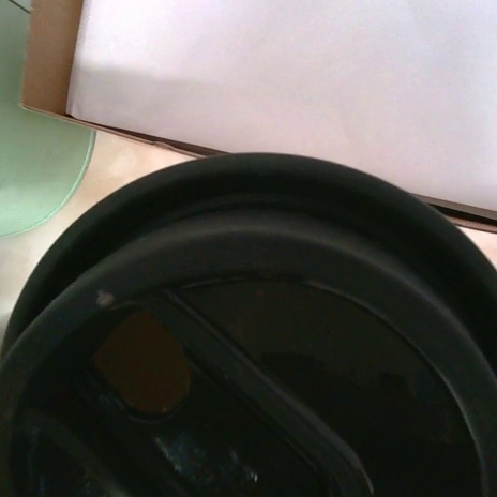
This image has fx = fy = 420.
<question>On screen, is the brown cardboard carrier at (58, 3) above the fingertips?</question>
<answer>Yes.</answer>
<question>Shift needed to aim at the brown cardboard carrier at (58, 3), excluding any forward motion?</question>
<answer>Correction is 0.059 meters left and 0.083 meters up.</answer>
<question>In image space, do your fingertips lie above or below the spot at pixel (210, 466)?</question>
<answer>The fingertips appear above the spot at pixel (210, 466) in the picture.</answer>
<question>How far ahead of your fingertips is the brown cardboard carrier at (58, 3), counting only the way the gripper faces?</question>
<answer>Estimated 0.072 meters.</answer>
